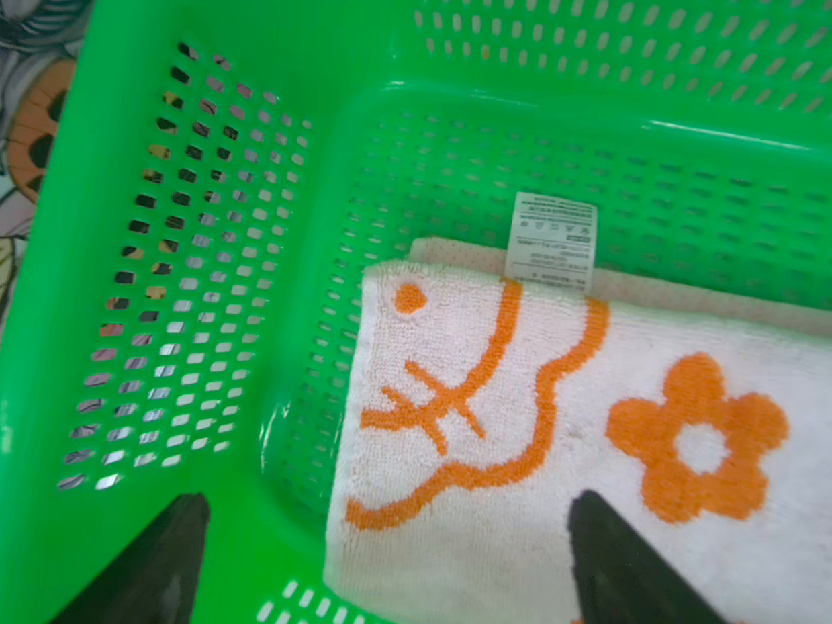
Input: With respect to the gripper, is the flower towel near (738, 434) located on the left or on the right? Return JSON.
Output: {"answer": "right"}
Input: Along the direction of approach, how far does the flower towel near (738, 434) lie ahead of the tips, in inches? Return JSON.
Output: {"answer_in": 1.8}
